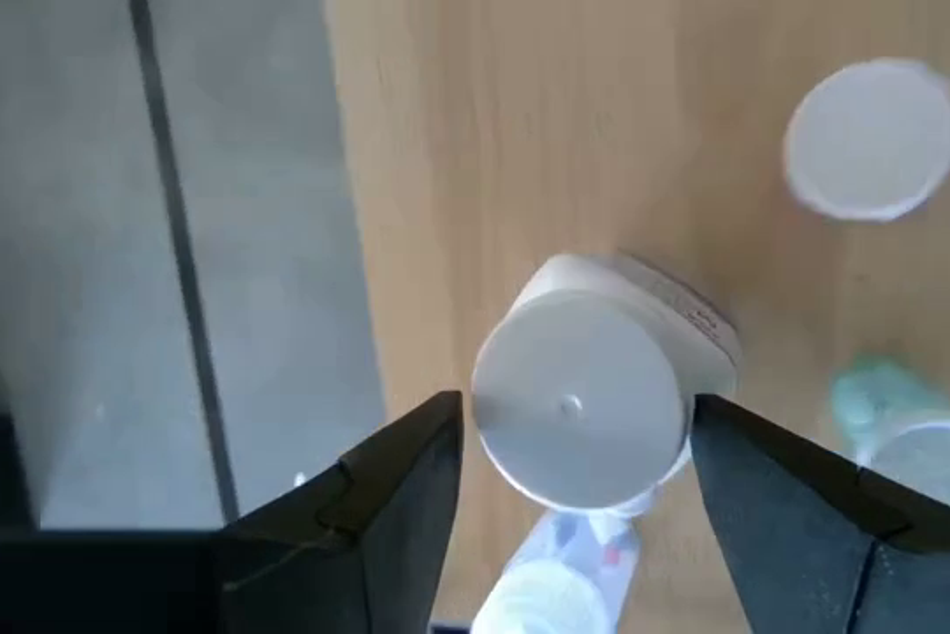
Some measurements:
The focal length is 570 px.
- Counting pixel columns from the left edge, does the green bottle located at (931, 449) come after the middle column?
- Yes.
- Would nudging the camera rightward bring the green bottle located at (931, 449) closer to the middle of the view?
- Yes.
